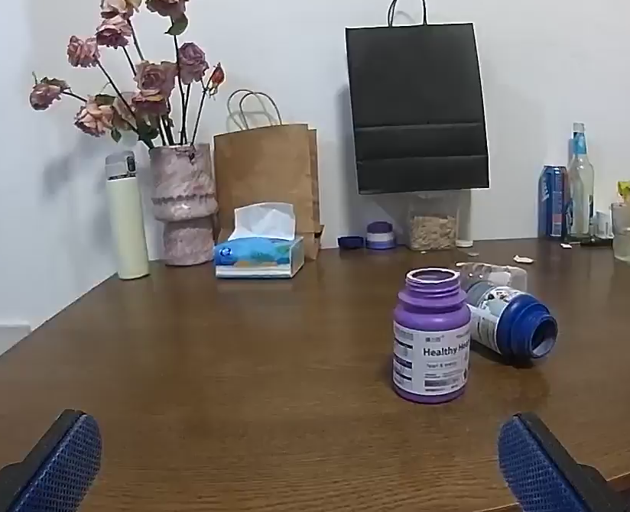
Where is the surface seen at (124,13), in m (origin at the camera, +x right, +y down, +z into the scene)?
(-0.334, -0.437, 0.711)

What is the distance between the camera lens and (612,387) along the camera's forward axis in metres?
0.35

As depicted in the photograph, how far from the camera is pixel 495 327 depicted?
416 mm

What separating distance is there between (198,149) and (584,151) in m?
0.85

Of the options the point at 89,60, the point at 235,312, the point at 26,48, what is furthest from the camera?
the point at 26,48

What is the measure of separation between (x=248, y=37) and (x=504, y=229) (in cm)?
71.1

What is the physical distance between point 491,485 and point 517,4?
1039 mm

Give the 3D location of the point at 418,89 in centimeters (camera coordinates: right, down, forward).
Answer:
(19.6, -31.4, 83.7)

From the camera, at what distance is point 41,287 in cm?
104.7

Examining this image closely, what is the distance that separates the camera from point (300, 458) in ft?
0.99

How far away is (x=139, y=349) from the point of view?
50.5 centimetres

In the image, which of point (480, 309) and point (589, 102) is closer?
point (480, 309)

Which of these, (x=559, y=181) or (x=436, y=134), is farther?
(x=559, y=181)

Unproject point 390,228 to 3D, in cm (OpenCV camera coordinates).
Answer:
(15.9, -5.9, 98.5)

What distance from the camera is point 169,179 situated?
873 millimetres

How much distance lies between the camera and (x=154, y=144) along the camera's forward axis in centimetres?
89.2

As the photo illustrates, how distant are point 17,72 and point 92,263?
52.4 cm

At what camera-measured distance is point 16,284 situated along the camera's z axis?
3.424ft

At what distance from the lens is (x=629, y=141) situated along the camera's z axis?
0.97 m

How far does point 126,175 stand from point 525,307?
70.0 centimetres

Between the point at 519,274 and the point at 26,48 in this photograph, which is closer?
the point at 519,274

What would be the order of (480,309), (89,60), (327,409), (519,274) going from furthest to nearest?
(89,60) → (519,274) → (480,309) → (327,409)

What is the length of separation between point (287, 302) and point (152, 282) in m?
0.30
